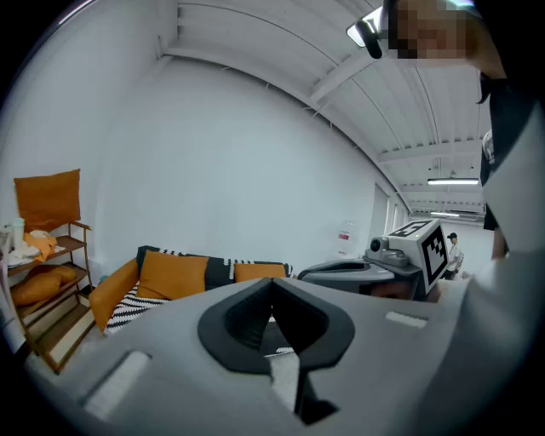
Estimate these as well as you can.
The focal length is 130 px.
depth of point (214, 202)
Depth: 112.3 centimetres.
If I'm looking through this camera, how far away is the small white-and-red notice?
162.0 centimetres or so.
